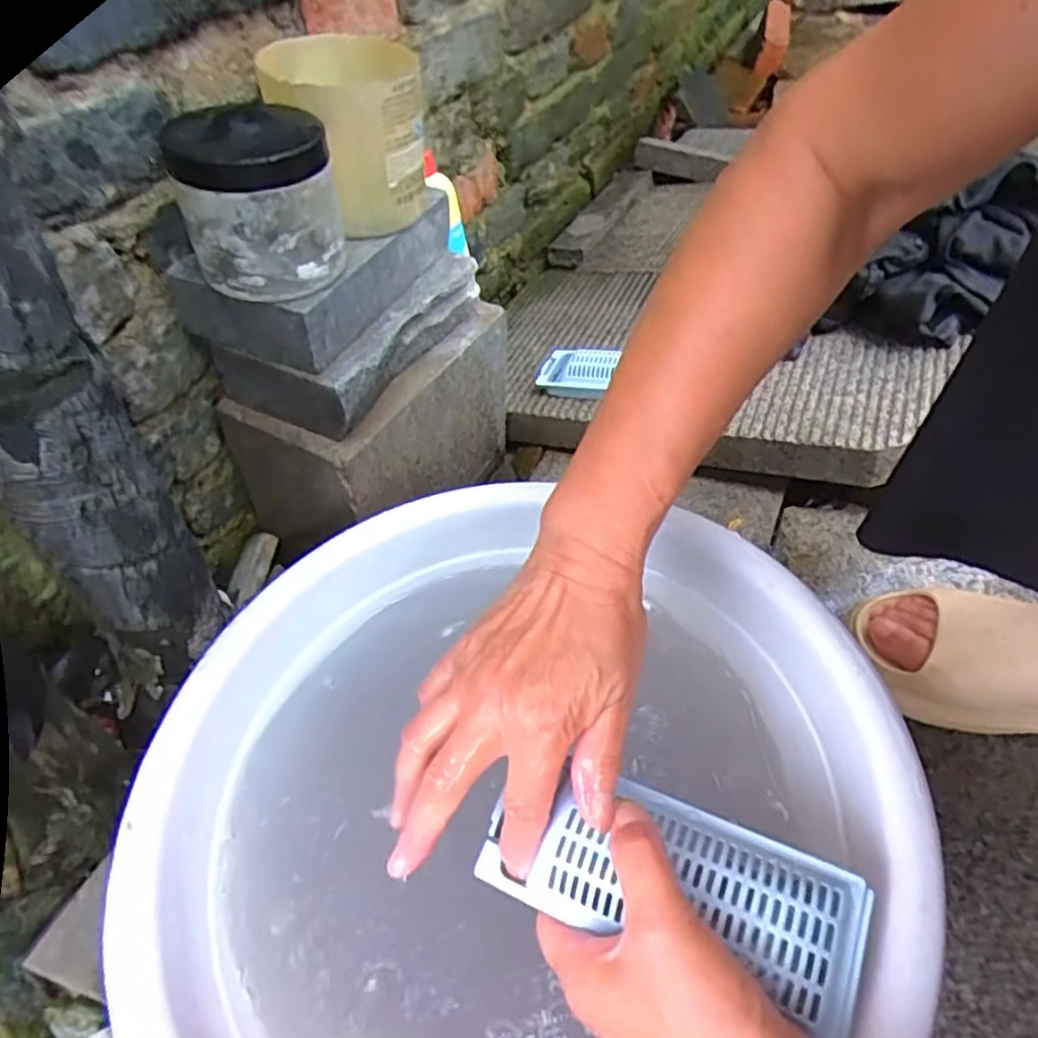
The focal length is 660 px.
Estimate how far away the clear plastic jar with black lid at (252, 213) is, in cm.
40.1
